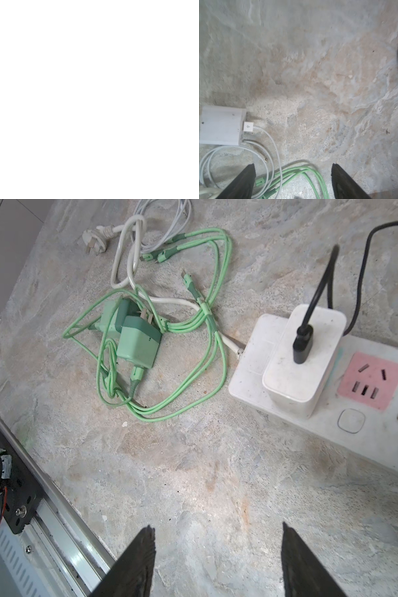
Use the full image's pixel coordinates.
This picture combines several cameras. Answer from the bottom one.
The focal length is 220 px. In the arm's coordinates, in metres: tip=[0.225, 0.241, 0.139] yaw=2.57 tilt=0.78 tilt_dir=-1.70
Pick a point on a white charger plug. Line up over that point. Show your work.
White charger plug: pixel (295, 368)
Spot straight below the gripper: (266, 500)
Offset right in the picture ~ 0.038 m
Offset up in the picture ~ 0.081 m
Picture right, in the arm's axes = (cos(yaw), sin(yaw)) = (cos(2.57), sin(2.57)) = (-0.841, 0.541)
Picture up, in the arm's axes = (-sin(yaw), cos(yaw)) = (-0.541, -0.841)
Move = offset right * picture right + offset up * picture up = 0.038 * (-0.841, 0.541) + 0.081 * (-0.541, -0.841) = (-0.076, -0.048) m
Target = tip + move = (0.225, 0.241) + (-0.076, -0.048) = (0.149, 0.193) m
Distance to move = sqrt((-0.076)**2 + (-0.048)**2) = 0.090 m
Lined up already (within 0.02 m)? 0.090 >= 0.02, so no
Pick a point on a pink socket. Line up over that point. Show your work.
Pink socket: pixel (369, 380)
Spot straight below the gripper: (266, 500)
Offset right in the picture ~ 0.087 m
Offset up in the picture ~ 0.086 m
Picture right, in the arm's axes = (cos(yaw), sin(yaw)) = (cos(2.57), sin(2.57)) = (-0.841, 0.541)
Picture up, in the arm's axes = (-sin(yaw), cos(yaw)) = (-0.541, -0.841)
Move = offset right * picture right + offset up * picture up = 0.087 * (-0.841, 0.541) + 0.086 * (-0.541, -0.841) = (-0.120, -0.025) m
Target = tip + move = (0.225, 0.241) + (-0.120, -0.025) = (0.105, 0.216) m
Distance to move = sqrt((-0.120)**2 + (-0.025)**2) = 0.123 m
Lined up already (within 0.02 m)? 0.123 >= 0.02, so no
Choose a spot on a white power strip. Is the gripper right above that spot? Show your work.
White power strip: pixel (367, 420)
Spot straight below the gripper: (266, 500)
Offset right in the picture ~ 0.082 m
Offset up in the picture ~ 0.059 m
Picture right, in the arm's axes = (cos(yaw), sin(yaw)) = (cos(2.57), sin(2.57)) = (-0.841, 0.541)
Picture up, in the arm's axes = (-sin(yaw), cos(yaw)) = (-0.541, -0.841)
Move = offset right * picture right + offset up * picture up = 0.082 * (-0.841, 0.541) + 0.059 * (-0.541, -0.841) = (-0.101, -0.005) m
Target = tip + move = (0.225, 0.241) + (-0.101, -0.005) = (0.124, 0.236) m
Distance to move = sqrt((-0.101)**2 + (-0.005)**2) = 0.101 m
Lined up (within 0.02 m)? 0.101 >= 0.02, so no
